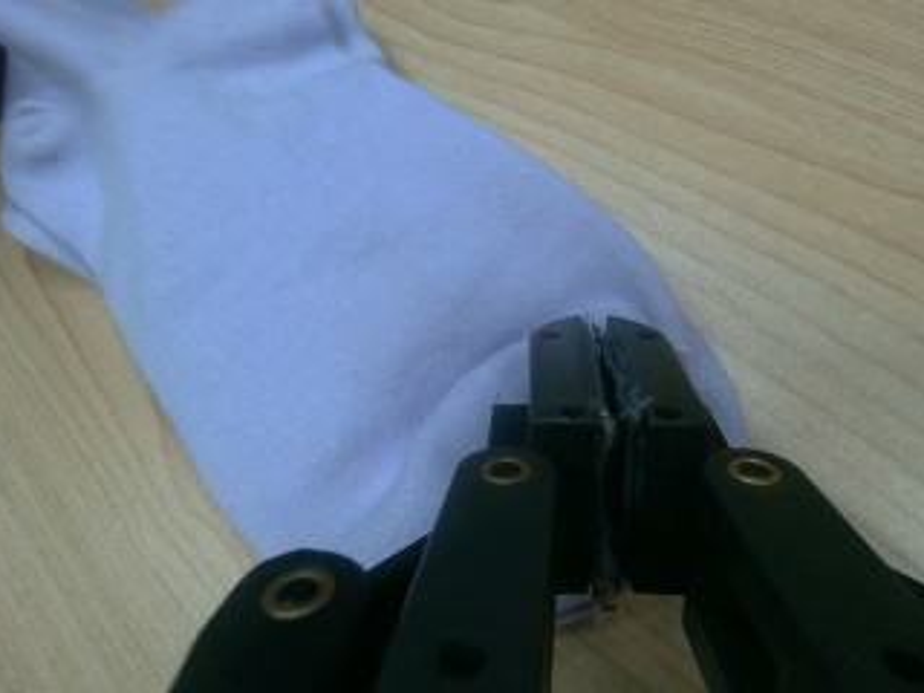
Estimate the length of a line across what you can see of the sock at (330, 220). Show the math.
Actual size ≈ 7.6 cm
Opposite edges: (142, 365), (463, 119)
Size in the image = √((463 - 142)² + (365 - 119)²) = 404 px
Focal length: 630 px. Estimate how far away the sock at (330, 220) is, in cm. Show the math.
Depth = focal length × actual size / size in the image = 630 × 7.6 / 404 = 11.9 cm
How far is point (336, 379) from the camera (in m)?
0.099
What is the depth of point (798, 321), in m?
0.117
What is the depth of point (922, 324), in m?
0.114
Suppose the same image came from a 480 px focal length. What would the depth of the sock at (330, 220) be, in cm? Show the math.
Depth = focal length × actual size / size in the image = 480 × 7.6 / 404 = 9.0 cm
